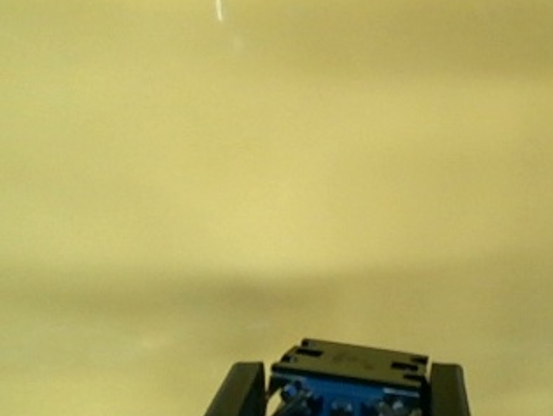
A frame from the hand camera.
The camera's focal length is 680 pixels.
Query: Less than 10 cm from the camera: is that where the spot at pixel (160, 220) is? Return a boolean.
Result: False
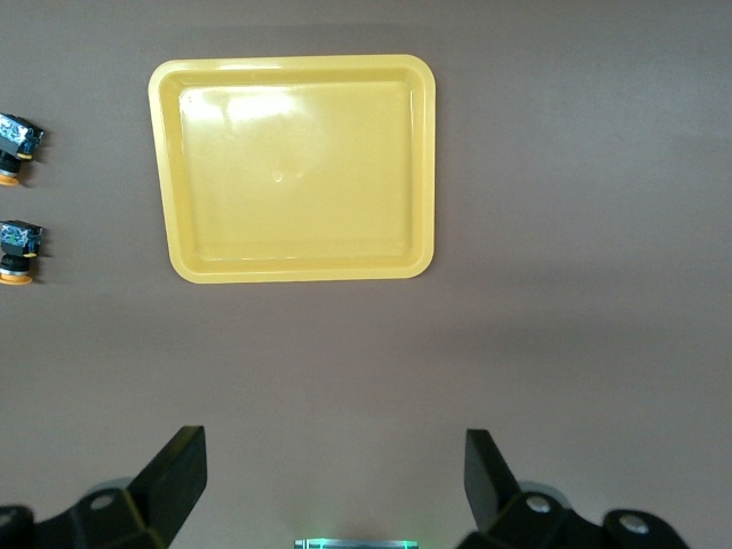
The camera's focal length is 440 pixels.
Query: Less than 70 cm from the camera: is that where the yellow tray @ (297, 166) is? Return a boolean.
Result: True
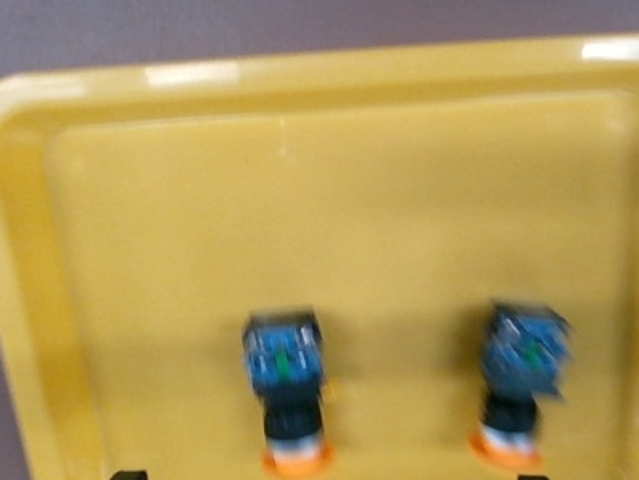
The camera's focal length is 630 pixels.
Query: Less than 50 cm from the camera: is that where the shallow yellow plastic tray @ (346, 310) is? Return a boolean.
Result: True
